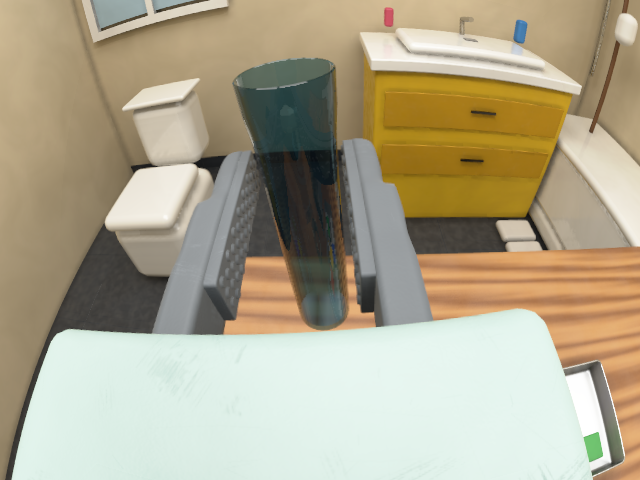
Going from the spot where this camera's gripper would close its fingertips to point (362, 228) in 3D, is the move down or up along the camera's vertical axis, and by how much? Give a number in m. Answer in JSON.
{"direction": "down", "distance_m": 0.036}

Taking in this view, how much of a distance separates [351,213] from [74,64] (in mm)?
2216

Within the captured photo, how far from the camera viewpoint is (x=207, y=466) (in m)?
0.03

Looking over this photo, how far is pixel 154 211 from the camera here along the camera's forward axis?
1195 millimetres

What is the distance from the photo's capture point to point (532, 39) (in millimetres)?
1391

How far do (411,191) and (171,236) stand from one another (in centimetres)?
113.1

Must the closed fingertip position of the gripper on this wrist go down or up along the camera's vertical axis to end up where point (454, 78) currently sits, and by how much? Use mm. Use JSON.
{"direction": "up", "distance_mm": 606}

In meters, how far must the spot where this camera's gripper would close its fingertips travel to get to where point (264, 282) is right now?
0.37

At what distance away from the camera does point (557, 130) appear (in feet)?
4.08

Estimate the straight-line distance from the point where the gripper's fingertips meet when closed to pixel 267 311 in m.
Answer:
0.34

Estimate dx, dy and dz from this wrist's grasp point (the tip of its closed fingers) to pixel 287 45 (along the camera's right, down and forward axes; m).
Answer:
(-0.168, -1.010, 1.438)

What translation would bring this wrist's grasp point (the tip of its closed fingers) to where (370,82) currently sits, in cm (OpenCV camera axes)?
(23.0, -65.5, 120.6)

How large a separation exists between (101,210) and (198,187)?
0.94 meters

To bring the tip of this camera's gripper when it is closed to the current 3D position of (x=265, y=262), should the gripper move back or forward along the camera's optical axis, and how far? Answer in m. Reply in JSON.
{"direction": "forward", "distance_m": 0.370}

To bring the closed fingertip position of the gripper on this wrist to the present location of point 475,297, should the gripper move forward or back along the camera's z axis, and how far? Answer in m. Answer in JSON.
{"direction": "forward", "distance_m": 0.304}

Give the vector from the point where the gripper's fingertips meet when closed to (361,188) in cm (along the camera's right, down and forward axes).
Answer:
(1.9, 2.5, -3.9)

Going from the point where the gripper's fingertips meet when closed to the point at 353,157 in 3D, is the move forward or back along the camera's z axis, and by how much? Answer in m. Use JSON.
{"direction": "back", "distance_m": 0.027}

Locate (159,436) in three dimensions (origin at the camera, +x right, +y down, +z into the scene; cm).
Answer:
(-2.1, 2.5, 3.4)

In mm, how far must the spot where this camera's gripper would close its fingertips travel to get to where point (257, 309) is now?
350

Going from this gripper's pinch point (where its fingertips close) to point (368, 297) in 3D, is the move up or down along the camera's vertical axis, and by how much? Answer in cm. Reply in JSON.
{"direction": "down", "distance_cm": 5.2}
